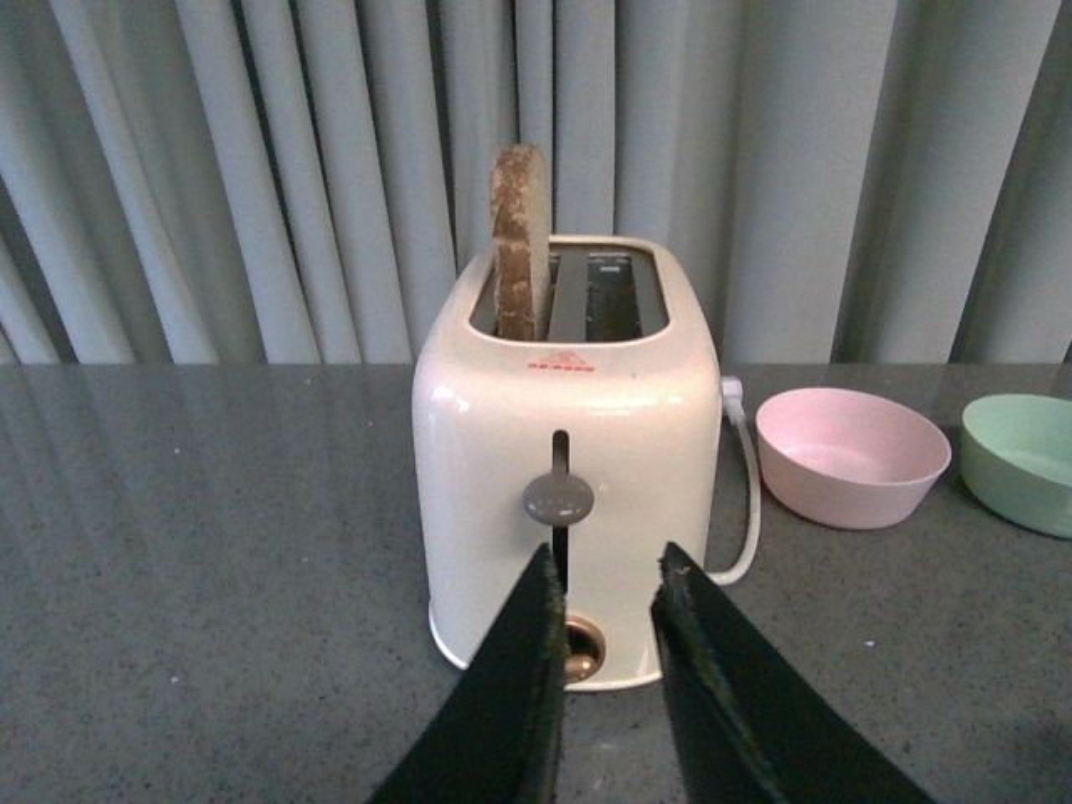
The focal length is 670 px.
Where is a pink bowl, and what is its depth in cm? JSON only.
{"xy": [850, 459], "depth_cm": 46.7}
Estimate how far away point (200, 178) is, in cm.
56.1
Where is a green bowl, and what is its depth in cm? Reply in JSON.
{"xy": [1017, 434], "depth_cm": 47.0}
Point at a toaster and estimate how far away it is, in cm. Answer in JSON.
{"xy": [572, 439], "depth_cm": 23.5}
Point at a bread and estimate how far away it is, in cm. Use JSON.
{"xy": [520, 176], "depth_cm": 29.2}
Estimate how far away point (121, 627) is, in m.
0.346
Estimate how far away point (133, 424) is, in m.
0.532
